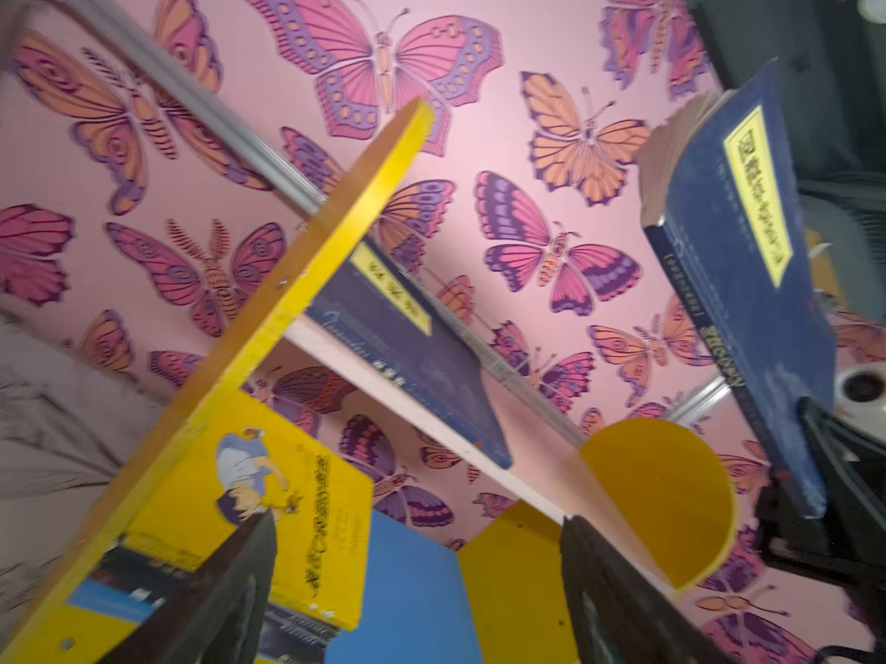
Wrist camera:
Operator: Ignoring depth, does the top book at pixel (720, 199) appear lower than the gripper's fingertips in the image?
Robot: No
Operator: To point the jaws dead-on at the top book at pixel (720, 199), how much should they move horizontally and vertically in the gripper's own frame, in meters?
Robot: Right by 0.148 meters, then up by 0.058 meters
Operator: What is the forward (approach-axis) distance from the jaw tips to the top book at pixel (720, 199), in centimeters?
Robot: 12.2 centimeters
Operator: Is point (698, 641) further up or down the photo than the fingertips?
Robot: Down
